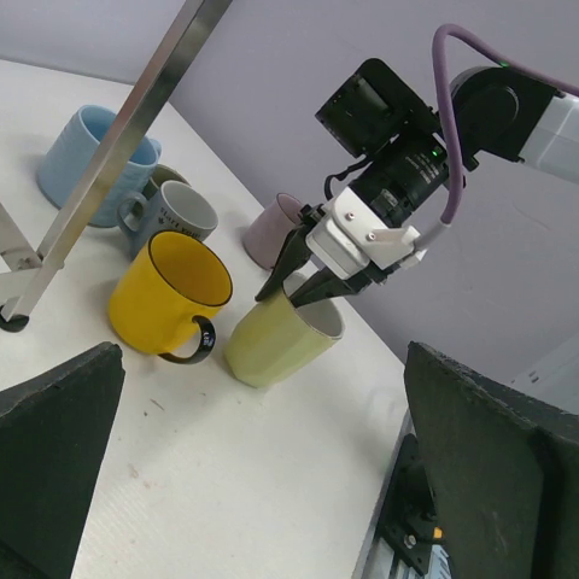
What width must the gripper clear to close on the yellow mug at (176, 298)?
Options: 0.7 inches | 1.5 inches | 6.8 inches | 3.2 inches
3.2 inches
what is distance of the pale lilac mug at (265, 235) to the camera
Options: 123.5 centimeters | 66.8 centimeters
66.8 centimeters
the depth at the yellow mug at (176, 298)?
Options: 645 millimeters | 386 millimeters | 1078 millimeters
386 millimeters
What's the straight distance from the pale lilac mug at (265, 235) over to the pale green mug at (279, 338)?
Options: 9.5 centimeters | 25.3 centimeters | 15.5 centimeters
25.3 centimeters
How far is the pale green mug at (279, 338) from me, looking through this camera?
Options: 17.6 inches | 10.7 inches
17.6 inches
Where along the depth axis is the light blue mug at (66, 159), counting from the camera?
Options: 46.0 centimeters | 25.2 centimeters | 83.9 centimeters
46.0 centimeters
